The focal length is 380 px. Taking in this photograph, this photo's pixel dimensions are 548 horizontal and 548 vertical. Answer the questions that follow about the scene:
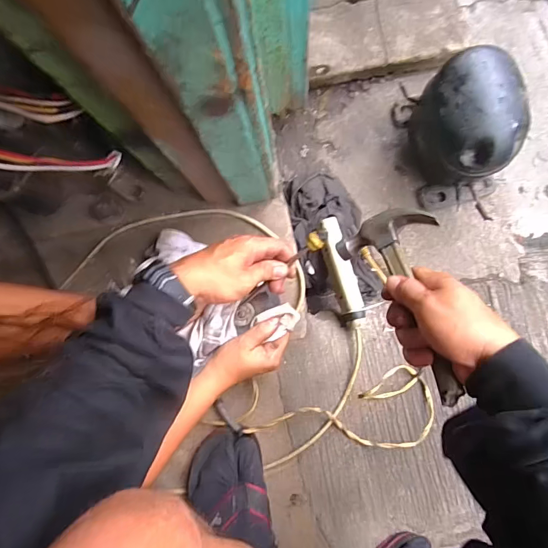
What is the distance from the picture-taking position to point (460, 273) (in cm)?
67.4

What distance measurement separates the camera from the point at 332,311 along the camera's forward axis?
639 mm

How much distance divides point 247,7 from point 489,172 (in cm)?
48.3

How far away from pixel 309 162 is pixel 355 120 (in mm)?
116

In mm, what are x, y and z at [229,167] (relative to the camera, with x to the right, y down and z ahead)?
(-48, -116, 429)

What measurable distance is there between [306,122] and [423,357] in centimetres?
50.4

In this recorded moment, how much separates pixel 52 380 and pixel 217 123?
9.83 inches

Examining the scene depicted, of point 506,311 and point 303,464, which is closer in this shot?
point 303,464

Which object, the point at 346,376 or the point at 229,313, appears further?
the point at 346,376

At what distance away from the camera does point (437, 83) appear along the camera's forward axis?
541 millimetres

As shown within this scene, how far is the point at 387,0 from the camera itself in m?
0.670

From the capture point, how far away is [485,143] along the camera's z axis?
52.4cm

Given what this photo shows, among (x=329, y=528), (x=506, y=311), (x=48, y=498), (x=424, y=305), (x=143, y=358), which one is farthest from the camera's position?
(x=506, y=311)

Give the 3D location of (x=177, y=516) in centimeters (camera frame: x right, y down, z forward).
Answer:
(-5.6, 14.2, 22.5)

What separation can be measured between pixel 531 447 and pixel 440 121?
45.6 cm

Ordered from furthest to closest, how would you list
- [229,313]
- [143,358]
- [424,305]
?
[229,313] → [143,358] → [424,305]

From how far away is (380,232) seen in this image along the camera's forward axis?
0.410 m

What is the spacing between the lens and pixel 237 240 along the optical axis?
1.415 ft

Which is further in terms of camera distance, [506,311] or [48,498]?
[506,311]

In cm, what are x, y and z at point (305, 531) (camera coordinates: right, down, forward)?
(4.7, 38.1, 55.8)

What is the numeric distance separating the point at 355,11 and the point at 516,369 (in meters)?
0.659

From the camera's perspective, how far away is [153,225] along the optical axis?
0.611 metres

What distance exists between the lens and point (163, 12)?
19.8cm
